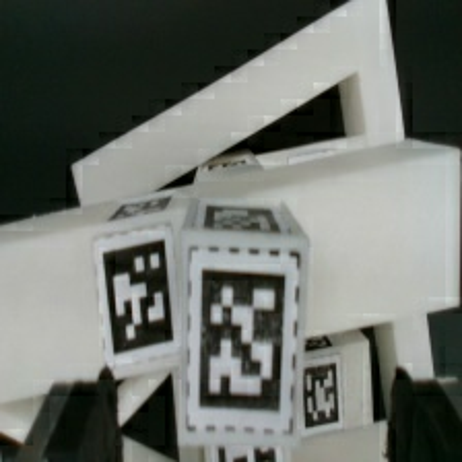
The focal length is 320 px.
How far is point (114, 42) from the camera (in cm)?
19.0
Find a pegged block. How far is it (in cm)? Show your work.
Location: (244, 302)
Endpoints: (183, 322), (301, 323)
Apparent span = sqrt((301 - 183)**2 + (323 - 322)**2) = 118 px
True span ~ 2.7 cm
Distance from the camera = focal length * true span / apparent span = 320 * 2.7 / 118 = 7.3 cm
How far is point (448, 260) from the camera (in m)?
0.11
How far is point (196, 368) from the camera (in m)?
0.08
